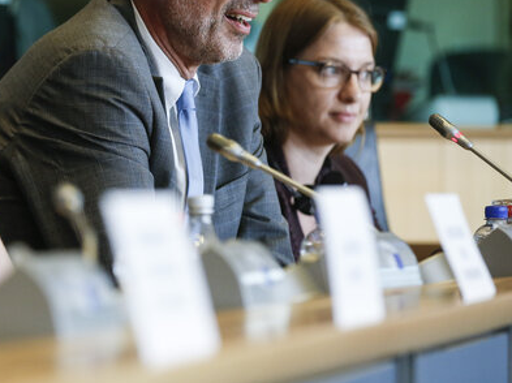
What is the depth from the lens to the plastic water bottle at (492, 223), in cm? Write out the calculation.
Opposite edges: (506, 205), (478, 242)
Physical size parallel to the image plane ≈ 5.4 cm
Size in the image = √((506 − 478)² + (242 − 205)²) = 46 px
Focal length ≈ 4980 px
Distance from the camera = focal length × physical size / size in the image = 4980 × 5.4 / 46 = 584.6 cm
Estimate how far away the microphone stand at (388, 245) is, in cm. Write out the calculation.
Opposite edges: (208, 144), (420, 270)
Physical size parallel to the image plane ≈ 27.5 cm
Size in the image = √((420 − 208)² + (270 − 144)²) = 247 px
Distance from the camera = focal length × physical size / size in the image = 4980 × 27.5 / 247 = 554.5 cm
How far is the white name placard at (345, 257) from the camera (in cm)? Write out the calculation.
Opposite edges: (340, 186), (362, 327)
Physical size parallel to the image plane ≈ 15.3 cm
Size in the image = √((362 − 340)² + (327 − 186)²) = 143 px
Distance from the camera = focal length × physical size / size in the image = 4980 × 15.3 / 143 = 532.8 cm
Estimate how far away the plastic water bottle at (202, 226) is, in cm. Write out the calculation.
Opposite edges: (197, 195), (201, 251)
Physical size parallel to the image plane ≈ 6.2 cm
Size in the image = √((201 − 197)² + (251 − 195)²) = 56 px
Distance from the camera = focal length × physical size / size in the image = 4980 × 6.2 / 56 = 551.4 cm
